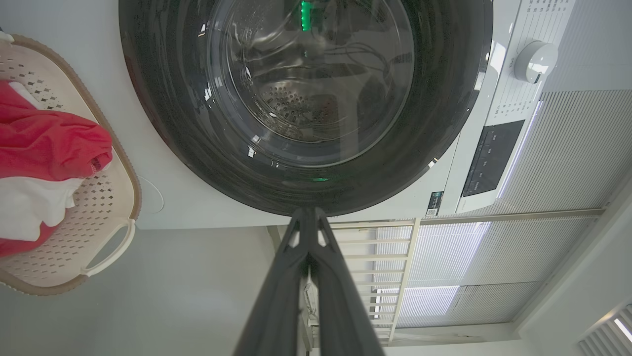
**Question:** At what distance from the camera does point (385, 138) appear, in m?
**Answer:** 0.411 m

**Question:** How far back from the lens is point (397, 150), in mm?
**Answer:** 403 mm

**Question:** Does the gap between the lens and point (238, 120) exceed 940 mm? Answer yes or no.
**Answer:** No

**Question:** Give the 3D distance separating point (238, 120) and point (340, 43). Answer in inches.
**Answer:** 8.4 in

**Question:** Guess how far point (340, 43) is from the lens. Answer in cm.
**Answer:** 35.7 cm

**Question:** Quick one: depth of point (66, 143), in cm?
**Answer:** 29.5 cm

